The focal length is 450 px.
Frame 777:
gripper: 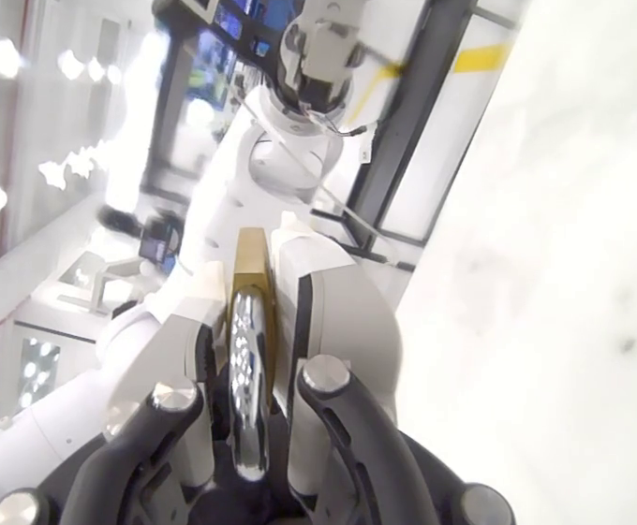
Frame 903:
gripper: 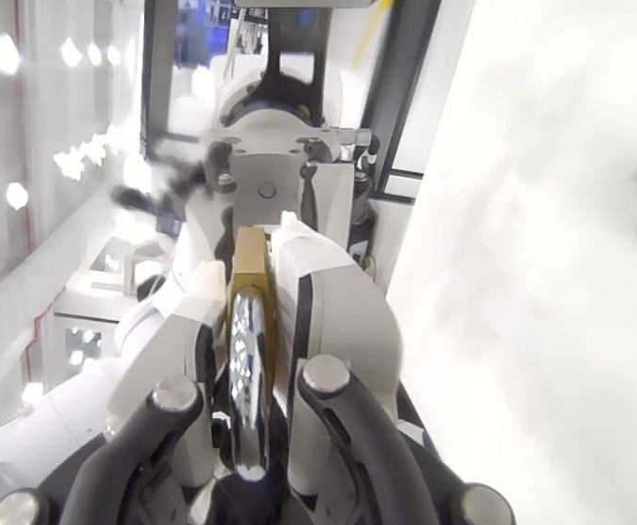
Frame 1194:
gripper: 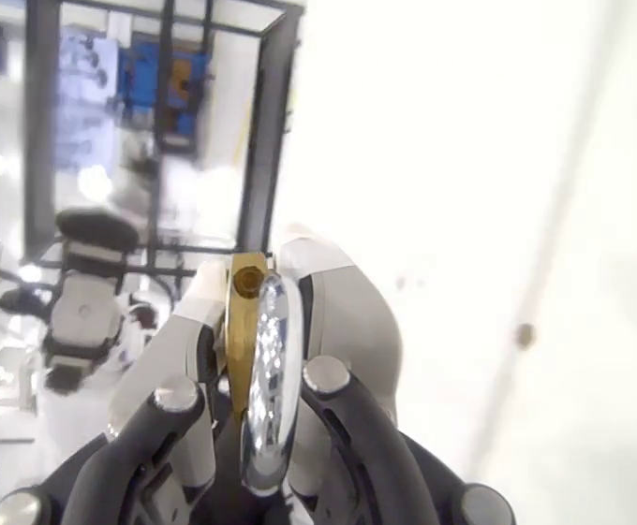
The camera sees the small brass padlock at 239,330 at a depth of 0.100 metres.
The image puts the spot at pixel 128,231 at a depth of 0.313 metres.
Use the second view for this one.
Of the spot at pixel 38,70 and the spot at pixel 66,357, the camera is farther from the spot at pixel 66,357.
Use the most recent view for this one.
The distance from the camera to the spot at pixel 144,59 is 3.671 metres.
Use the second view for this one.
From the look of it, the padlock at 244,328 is 0.095 metres from the camera.
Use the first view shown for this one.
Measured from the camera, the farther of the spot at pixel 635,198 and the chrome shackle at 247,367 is the spot at pixel 635,198.
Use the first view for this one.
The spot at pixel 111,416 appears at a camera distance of 0.080 metres.
